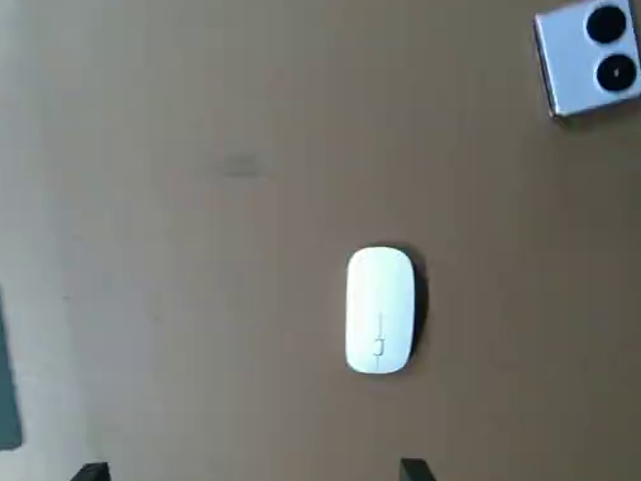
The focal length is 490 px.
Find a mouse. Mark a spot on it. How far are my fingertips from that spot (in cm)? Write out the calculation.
Where the fingertips would meet: pixel (259, 465), depth: about 15.6 cm
Mouse: pixel (381, 306), depth: about 41.8 cm
Forward = object depth - fingertip depth = 41.8 - 15.6 = 26.2 cm
Right of the fingertips: about 9.0 cm
Down from the fingertips: about -4.3 cm
Total distance = sqrt(forward^2 + right^2 + down^2) = sqrt(26.2^2 + 9.0^2 + (-4.3)^2) = 28.0 cm
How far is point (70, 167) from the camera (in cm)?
43.4
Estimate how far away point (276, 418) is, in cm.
45.2
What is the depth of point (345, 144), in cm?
42.5
